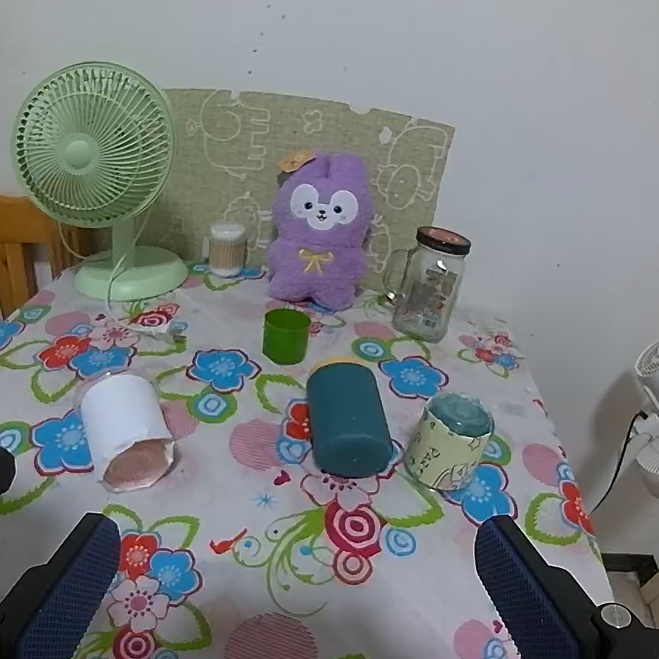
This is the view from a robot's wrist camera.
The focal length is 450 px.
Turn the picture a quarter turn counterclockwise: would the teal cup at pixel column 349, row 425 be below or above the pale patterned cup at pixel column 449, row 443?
below

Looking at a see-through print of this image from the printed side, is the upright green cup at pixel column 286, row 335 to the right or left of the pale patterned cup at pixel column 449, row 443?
left

